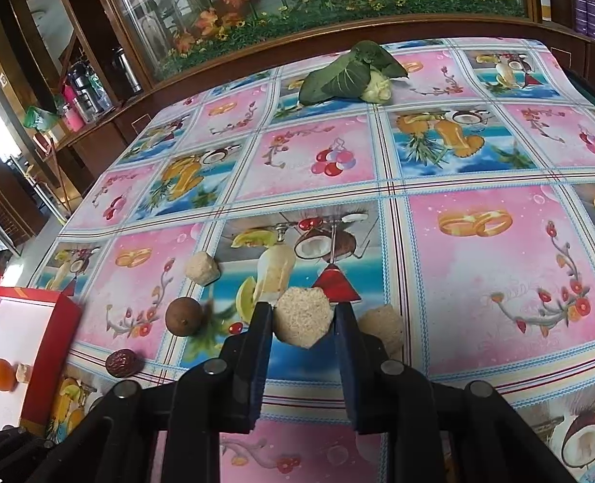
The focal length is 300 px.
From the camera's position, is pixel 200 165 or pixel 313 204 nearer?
pixel 313 204

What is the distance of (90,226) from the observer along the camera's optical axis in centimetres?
33.2

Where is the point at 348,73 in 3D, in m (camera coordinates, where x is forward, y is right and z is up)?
(0.311, 0.061, 0.200)

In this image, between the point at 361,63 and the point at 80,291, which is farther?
the point at 361,63

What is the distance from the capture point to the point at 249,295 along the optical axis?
187mm

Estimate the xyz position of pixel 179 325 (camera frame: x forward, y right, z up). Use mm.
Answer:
(166, -72, -51)

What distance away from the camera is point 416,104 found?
11.64 inches

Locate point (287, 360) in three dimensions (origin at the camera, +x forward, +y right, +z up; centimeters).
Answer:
(15.1, -0.6, -6.4)

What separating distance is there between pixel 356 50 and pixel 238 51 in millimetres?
975

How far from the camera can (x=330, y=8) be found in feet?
2.998

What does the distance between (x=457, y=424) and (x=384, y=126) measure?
27.8 cm

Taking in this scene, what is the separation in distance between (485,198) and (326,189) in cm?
12.4

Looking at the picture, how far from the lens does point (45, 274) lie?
0.287 metres

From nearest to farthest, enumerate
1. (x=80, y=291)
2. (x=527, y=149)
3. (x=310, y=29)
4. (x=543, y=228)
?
(x=543, y=228), (x=527, y=149), (x=80, y=291), (x=310, y=29)

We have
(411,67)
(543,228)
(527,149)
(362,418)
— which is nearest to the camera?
(362,418)

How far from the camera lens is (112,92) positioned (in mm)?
1192

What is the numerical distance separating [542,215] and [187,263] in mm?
258

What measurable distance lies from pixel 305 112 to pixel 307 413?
1.094ft

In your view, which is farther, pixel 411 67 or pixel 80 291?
pixel 411 67

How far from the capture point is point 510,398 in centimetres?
9.9

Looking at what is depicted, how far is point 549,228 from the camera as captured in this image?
0.480ft

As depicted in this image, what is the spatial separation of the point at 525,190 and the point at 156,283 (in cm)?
29.8

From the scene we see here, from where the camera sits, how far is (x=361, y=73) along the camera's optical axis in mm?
297
